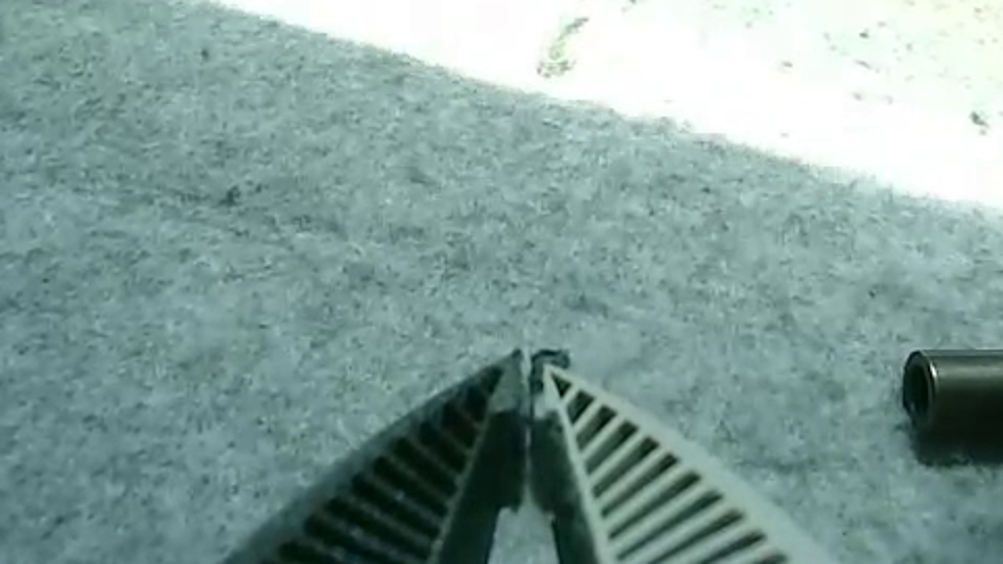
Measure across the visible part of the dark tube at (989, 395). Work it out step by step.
Physical size ≈ 1.9 cm
Opposite edges: (989, 350), (989, 440)
Size in the image = 440 − 350 = 90 px
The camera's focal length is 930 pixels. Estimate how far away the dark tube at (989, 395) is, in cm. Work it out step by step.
Depth = focal length × physical size ÷ size in the image = 930 × 1.9 ÷ 90 = 19.6 cm
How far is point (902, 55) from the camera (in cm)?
27.7
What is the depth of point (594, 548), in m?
0.10
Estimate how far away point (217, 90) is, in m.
0.26
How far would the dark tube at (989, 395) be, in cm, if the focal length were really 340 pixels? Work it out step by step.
Depth = focal length × physical size ÷ size in the image = 340 × 1.9 ÷ 90 = 7.2 cm
